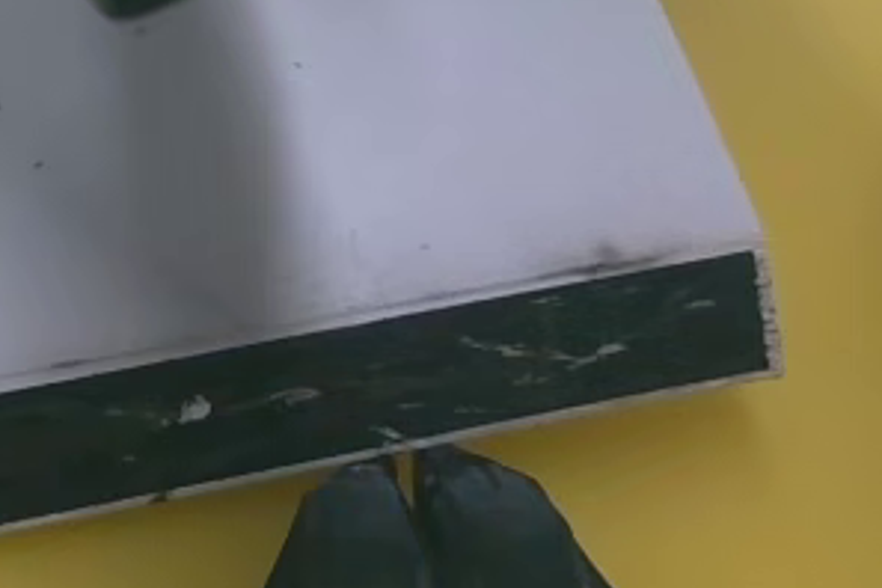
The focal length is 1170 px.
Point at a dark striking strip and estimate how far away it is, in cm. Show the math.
Location: (348, 393)
Edges: (279, 340), (304, 465)
Size in pixels = √((304 - 279)² + (465 - 340)²) = 127 px
True size ≈ 1.1 cm
Distance from the camera = focal length · true size / size in pixels = 1170 · 1.1 / 127 = 10.1 cm
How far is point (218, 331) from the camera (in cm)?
9.9
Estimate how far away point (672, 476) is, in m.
0.11
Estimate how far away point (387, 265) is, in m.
0.10
